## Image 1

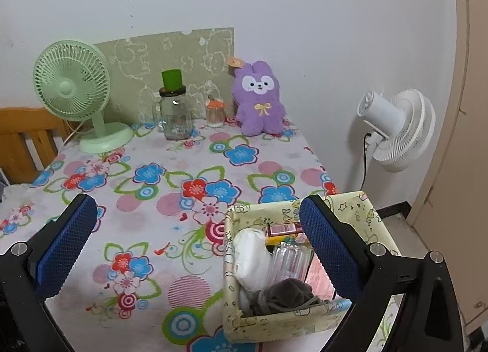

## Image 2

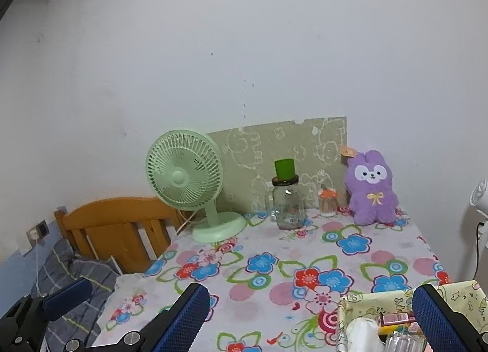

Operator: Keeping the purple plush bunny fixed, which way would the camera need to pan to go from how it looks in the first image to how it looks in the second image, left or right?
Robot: left
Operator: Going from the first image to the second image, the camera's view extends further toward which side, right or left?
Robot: left
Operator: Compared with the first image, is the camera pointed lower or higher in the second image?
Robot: higher
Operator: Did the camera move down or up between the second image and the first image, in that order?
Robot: down
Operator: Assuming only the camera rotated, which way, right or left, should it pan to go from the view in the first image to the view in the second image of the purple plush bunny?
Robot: left
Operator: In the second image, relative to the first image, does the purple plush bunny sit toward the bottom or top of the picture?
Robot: bottom
